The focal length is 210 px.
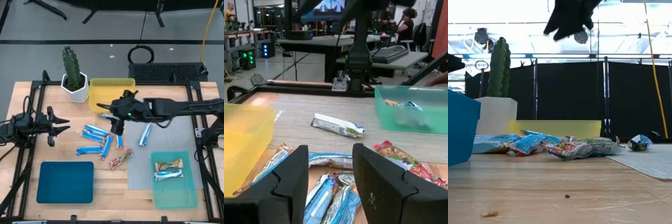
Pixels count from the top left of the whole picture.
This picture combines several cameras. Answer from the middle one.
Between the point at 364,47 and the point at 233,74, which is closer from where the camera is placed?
the point at 364,47

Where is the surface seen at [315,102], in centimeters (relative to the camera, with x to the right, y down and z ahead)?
(-7.1, -3.3, 68.9)

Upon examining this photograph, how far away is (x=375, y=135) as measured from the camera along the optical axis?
502 millimetres

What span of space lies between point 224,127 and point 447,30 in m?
5.167

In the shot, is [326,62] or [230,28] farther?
[230,28]

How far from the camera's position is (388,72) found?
1022mm

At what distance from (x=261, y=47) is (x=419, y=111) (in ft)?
18.720

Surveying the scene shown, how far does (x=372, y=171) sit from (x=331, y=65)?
1.075 meters

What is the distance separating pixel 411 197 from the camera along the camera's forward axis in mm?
60

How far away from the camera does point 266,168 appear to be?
0.325m

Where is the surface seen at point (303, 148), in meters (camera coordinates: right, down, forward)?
(-0.016, 0.018, 0.101)

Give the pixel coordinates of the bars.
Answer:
[324, 196]

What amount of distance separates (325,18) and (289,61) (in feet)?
12.448

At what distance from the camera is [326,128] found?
510mm

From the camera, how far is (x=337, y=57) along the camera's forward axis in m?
1.105

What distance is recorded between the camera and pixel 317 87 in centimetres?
79.3

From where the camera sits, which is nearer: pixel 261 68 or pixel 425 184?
pixel 425 184

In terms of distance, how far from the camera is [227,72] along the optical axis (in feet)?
12.606
